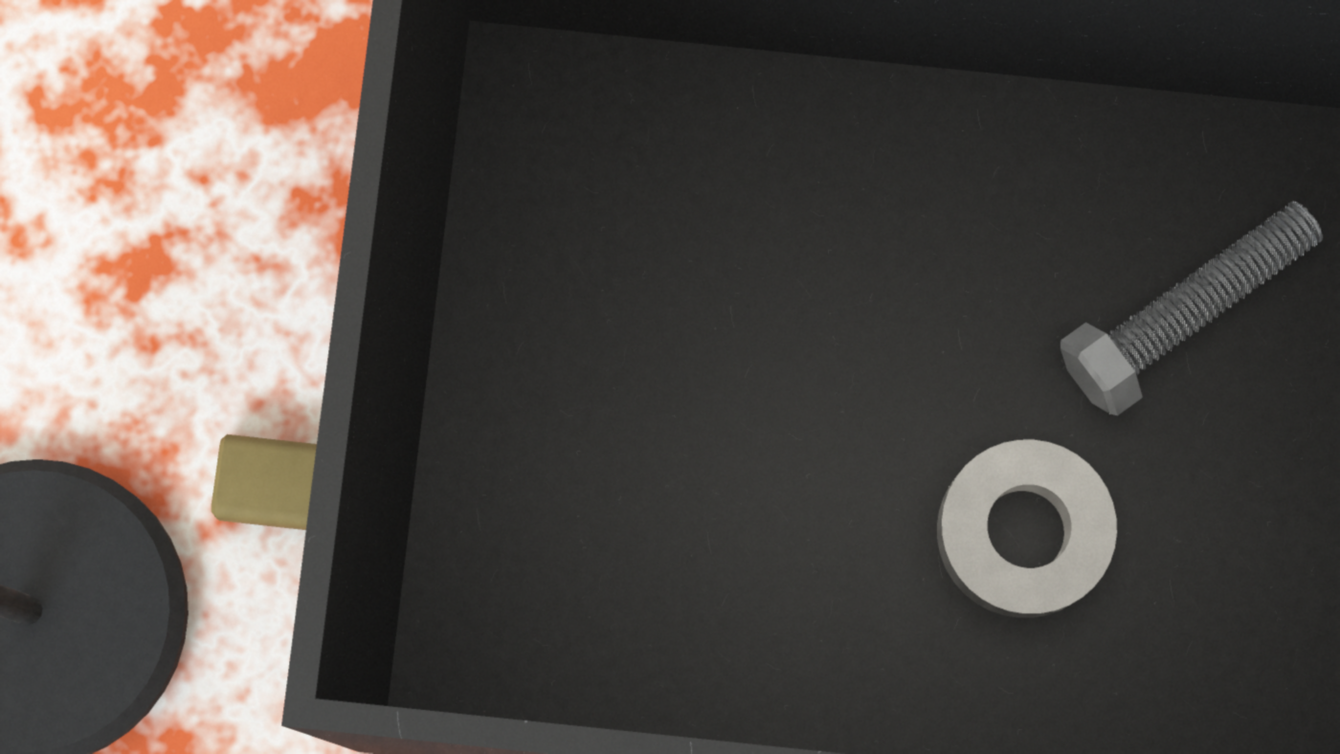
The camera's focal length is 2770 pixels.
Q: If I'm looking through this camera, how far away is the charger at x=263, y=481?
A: ~105.2 cm
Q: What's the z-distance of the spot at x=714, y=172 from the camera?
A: ~109.0 cm
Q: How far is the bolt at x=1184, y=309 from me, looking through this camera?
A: ~105.8 cm
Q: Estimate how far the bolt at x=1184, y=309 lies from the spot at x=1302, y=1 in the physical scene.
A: ~13.9 cm
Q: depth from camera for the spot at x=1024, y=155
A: ~109.1 cm
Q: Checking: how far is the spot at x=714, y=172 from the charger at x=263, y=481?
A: ~21.3 cm
